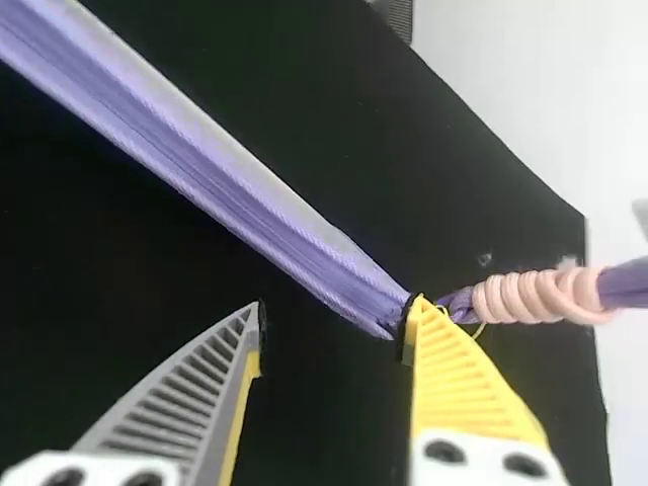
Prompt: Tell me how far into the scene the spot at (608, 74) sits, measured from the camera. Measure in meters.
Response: ~0.641 m

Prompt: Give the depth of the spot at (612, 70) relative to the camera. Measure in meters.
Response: ~0.637 m

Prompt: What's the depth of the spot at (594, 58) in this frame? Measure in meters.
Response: ~0.659 m

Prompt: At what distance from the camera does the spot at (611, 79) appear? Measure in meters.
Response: ~0.636 m

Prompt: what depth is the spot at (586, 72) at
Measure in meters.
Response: ~0.664 m

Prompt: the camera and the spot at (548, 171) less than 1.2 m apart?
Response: yes

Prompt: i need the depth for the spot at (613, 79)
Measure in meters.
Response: ~0.634 m

